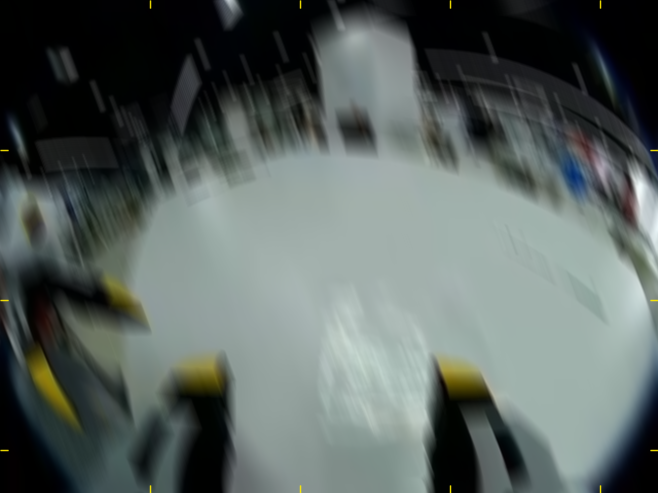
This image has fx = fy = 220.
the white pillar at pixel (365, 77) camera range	1778 mm
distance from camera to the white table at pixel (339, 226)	369 mm
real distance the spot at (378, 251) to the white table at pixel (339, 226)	95 mm
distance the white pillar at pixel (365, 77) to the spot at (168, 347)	2793 mm
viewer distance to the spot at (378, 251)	305 mm
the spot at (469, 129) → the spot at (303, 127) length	4291 mm
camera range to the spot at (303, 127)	4734 mm
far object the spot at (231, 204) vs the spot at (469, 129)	the spot at (469, 129)
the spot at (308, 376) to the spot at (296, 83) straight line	6341 mm
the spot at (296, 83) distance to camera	4204 mm
